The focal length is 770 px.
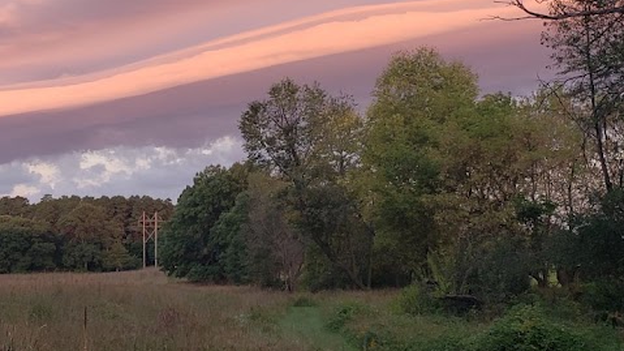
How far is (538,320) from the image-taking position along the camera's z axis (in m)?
15.7

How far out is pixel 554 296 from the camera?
23.7 meters

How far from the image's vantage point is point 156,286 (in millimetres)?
38710

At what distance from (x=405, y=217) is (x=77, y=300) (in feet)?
57.1

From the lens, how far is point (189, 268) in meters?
71.1

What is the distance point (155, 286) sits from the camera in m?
38.1

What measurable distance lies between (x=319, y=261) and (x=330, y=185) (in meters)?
5.21

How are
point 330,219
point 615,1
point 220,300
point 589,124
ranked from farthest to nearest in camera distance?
point 330,219
point 220,300
point 589,124
point 615,1

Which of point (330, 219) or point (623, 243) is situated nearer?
point (623, 243)

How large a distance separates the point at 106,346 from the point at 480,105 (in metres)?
25.7

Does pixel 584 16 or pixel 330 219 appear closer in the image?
pixel 584 16

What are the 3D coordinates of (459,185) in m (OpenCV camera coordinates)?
(6.06, 0.40, 32.03)

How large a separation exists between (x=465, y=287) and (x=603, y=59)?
1241cm

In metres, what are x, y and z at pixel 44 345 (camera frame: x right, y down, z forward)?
(-3.85, 2.42, 11.29)

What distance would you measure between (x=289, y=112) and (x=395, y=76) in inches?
316

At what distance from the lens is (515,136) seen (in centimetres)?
3156

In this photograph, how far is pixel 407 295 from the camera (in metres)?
29.1

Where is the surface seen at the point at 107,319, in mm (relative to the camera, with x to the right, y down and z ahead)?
(-4713, 3277, 18038)

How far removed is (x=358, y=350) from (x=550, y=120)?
17271mm

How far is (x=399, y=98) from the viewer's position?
4417 cm

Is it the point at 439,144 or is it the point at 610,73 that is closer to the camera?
the point at 610,73

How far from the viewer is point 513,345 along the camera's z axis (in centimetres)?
1531

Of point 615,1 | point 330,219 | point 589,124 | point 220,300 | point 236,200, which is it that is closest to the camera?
point 615,1
